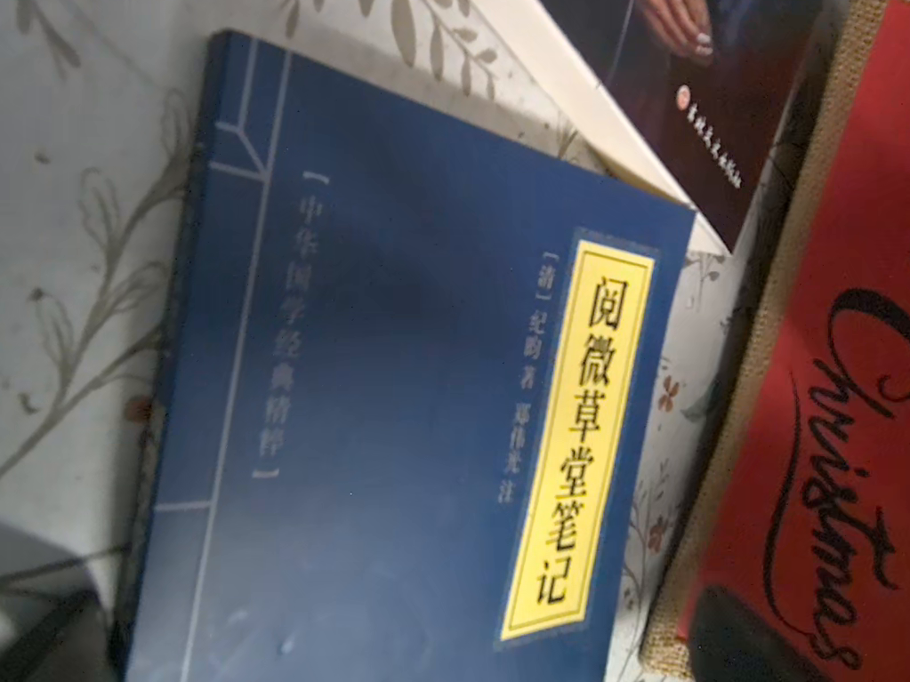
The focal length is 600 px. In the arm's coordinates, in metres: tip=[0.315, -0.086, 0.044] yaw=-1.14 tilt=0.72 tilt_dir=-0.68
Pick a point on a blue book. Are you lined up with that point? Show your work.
Blue book: pixel (420, 309)
Spot straight below the gripper: (341, 567)
Error right in the picture ≈ 0.017 m
Error up in the picture ≈ 0.042 m
Picture right, in the arm's axes = (cos(yaw), sin(yaw)) = (cos(-1.14), sin(-1.14)) = (0.418, -0.909)
Picture up, in the arm's axes = (-sin(yaw), cos(yaw)) = (0.909, 0.418)
Move = error right · picture right + error up · picture up = 0.017 · (0.418, -0.909) + 0.042 · (0.909, 0.418) = (0.045, 0.002) m
Goal = tip + move = (0.315, -0.086) + (0.045, 0.002) = (0.360, -0.084) m
Distance to move = √(0.045² + 0.002²) = 0.045 m
Lined up (within 0.02 m)? 0.045 ≥ 0.02, so no
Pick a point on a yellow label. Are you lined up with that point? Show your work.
Yellow label: pixel (609, 272)
Spot straight below the gripper: (341, 567)
Error right in the picture ≈ 0.071 m
Error up in the picture ≈ 0.043 m
Picture right, in the arm's axes = (cos(yaw), sin(yaw)) = (cos(-1.14), sin(-1.14)) = (0.418, -0.909)
Picture up, in the arm's axes = (-sin(yaw), cos(yaw)) = (0.909, 0.418)
Move = error right · picture right + error up · picture up = 0.071 · (0.418, -0.909) + 0.043 · (0.909, 0.418) = (0.069, -0.047) m
Goal = tip + move = (0.315, -0.086) + (0.069, -0.047) = (0.384, -0.133) m
Distance to move = √(0.069² + (-0.047)²) = 0.083 m
Lined up (within 0.02 m)? 0.083 ≥ 0.02, so no
